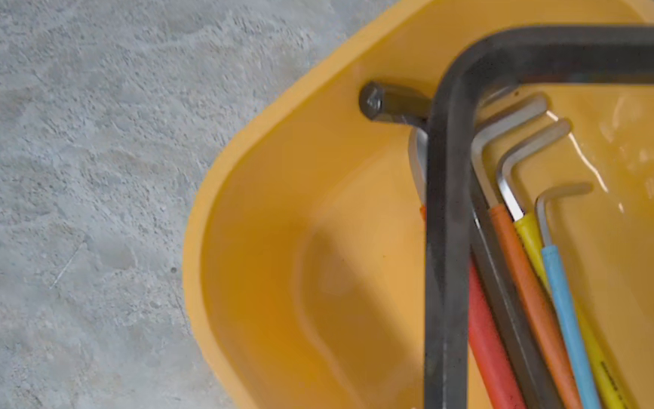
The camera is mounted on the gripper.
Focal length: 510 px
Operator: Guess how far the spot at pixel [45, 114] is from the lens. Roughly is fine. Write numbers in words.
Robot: eleven inches
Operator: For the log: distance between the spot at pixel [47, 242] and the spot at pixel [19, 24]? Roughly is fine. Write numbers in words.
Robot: four inches
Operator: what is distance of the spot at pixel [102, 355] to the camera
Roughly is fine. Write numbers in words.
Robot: ten inches
